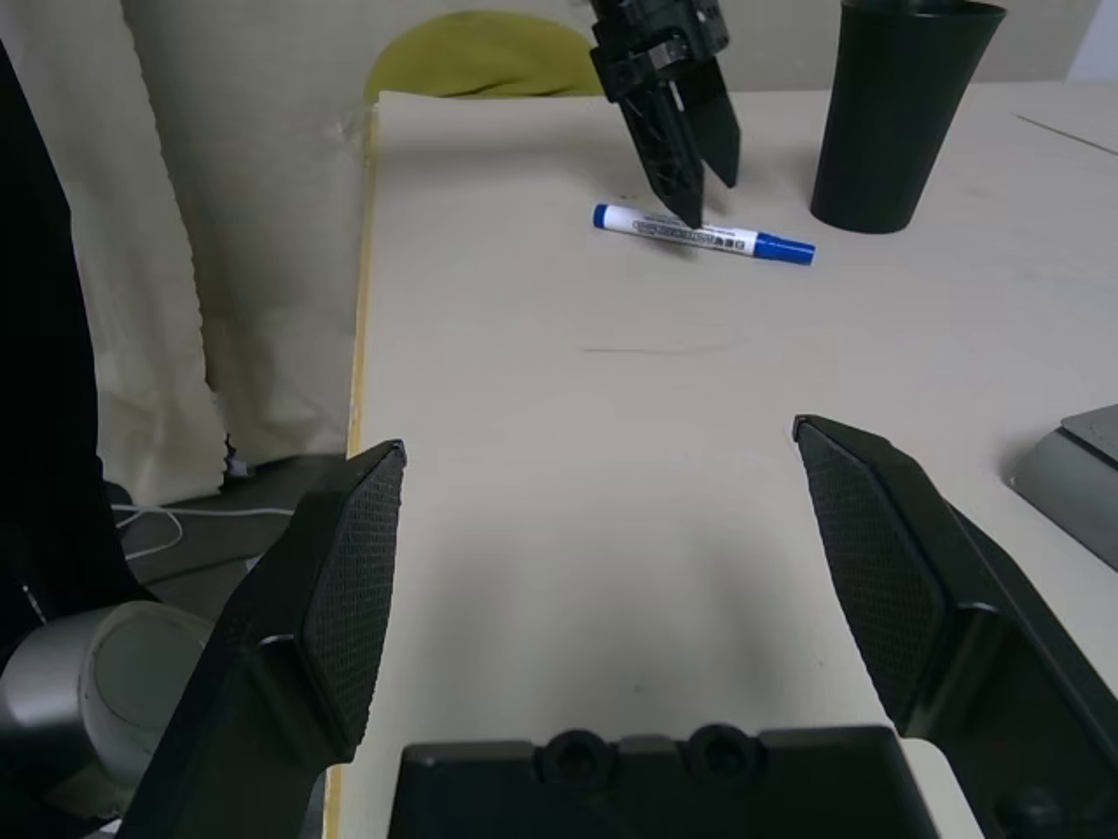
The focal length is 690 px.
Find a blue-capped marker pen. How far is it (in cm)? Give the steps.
Position in the image: (612, 217)
Endpoints: (594, 214), (813, 255)
Size in the image = √((813 - 594)² + (255 - 214)²) = 223 px
True size ≈ 11.8 cm
Distance from the camera = focal length · true size / size in the image = 690 · 11.8 / 223 = 36.5 cm
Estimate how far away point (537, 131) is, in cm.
52.5
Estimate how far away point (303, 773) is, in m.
0.085
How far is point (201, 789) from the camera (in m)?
0.065
